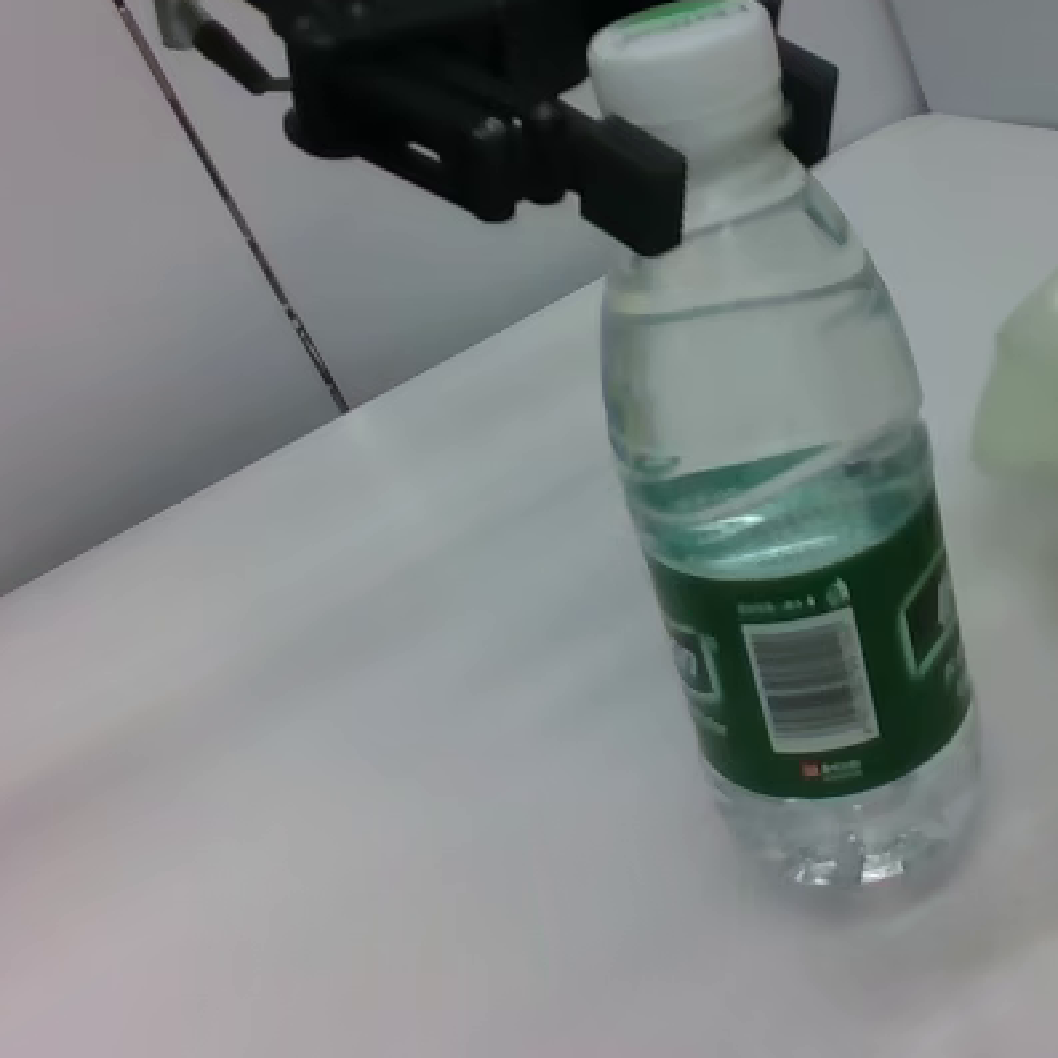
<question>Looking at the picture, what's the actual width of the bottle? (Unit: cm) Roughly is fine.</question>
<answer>6</answer>
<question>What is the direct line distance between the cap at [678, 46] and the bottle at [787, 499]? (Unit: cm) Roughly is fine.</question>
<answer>9</answer>
